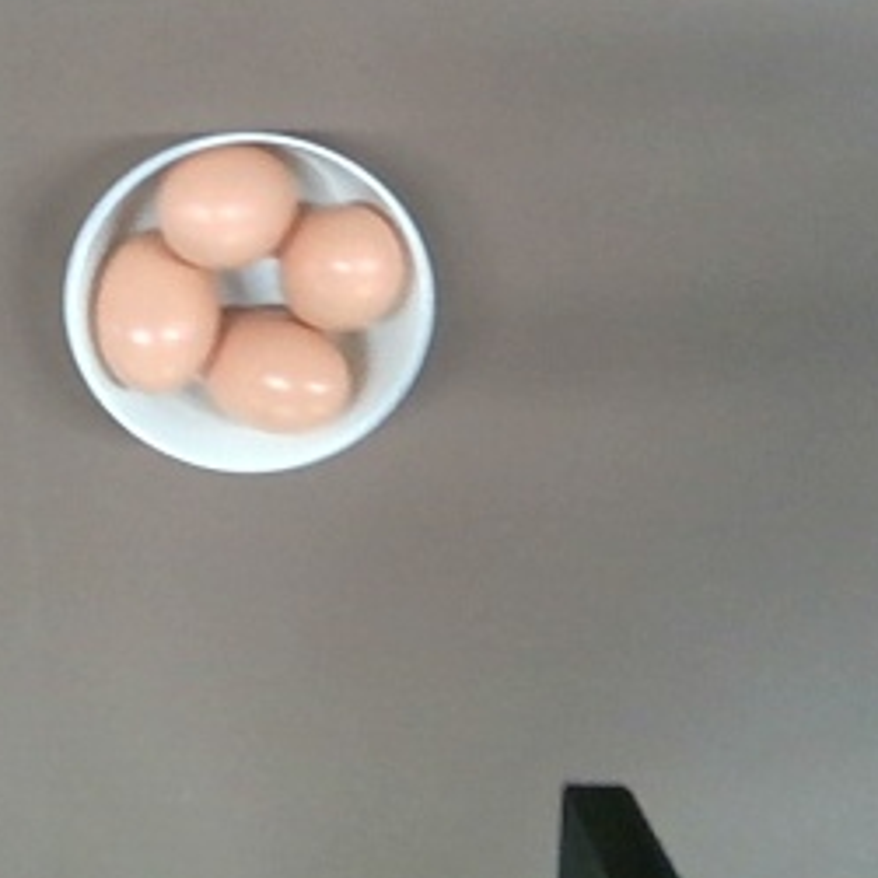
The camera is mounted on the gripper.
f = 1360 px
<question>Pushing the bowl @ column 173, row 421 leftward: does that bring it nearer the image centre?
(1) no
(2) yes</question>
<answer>1</answer>
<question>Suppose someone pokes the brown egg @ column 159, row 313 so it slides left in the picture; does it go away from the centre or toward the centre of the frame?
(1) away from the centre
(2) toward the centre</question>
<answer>1</answer>
